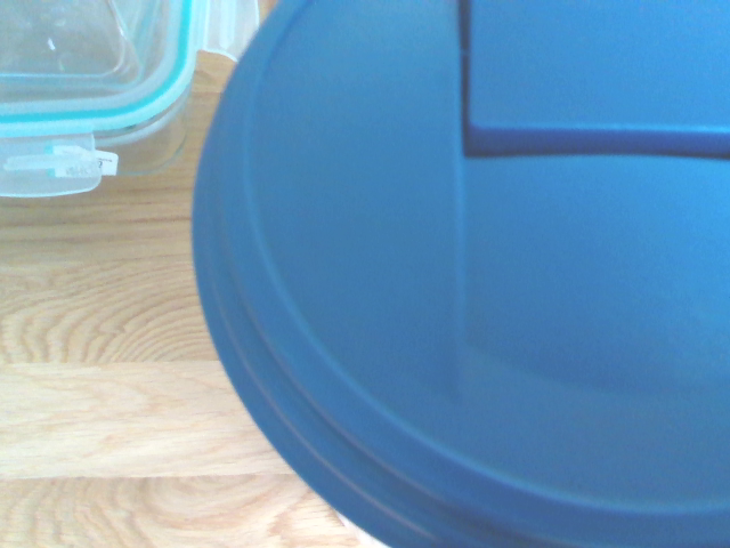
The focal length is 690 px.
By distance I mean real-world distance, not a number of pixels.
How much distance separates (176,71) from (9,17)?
0.104 metres

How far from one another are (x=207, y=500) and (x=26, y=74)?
0.202m

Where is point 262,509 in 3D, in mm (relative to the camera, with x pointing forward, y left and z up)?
(291, 43, -101)

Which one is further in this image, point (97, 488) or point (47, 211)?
point (47, 211)

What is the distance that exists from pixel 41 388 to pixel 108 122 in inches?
4.78

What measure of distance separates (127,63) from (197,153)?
0.067m

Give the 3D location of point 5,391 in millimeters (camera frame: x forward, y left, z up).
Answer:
(309, 160, -55)

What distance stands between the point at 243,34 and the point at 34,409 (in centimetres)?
19.4

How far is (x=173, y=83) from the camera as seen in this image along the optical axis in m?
0.298

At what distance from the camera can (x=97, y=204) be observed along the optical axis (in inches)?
13.74

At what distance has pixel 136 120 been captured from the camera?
0.294 m

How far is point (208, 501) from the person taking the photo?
29.2 cm

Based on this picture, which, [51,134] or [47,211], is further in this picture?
[47,211]

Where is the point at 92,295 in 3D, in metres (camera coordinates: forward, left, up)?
(0.329, 0.129, -0.013)

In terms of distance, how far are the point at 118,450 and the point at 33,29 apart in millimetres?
201

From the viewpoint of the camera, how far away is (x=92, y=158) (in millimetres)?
305

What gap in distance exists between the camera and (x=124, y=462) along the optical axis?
298mm

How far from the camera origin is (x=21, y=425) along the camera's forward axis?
303 mm

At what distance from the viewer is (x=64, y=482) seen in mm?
294

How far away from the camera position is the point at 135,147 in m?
0.329
